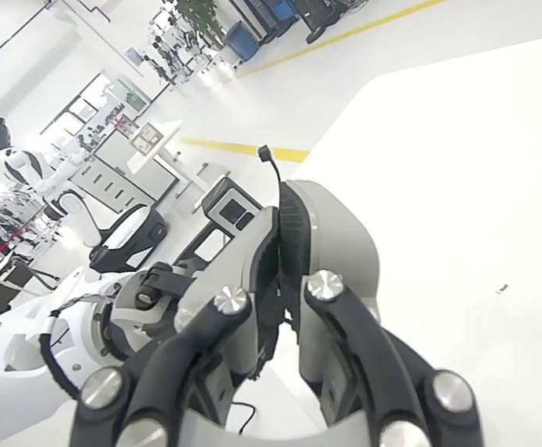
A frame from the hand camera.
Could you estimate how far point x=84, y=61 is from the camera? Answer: Maybe 604.7 centimetres.
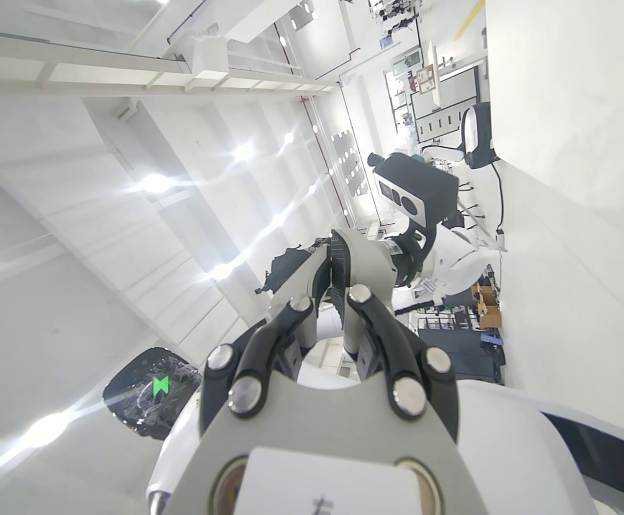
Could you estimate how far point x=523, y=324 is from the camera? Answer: Maybe 266.9 centimetres.
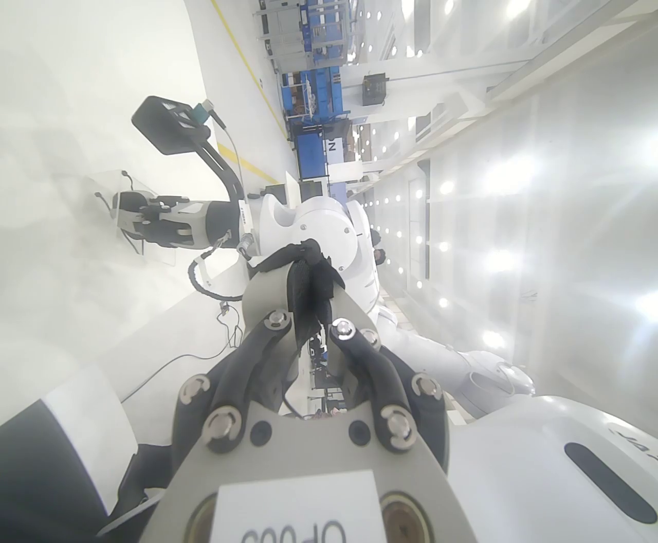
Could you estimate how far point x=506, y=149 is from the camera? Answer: Maybe 425.4 centimetres.
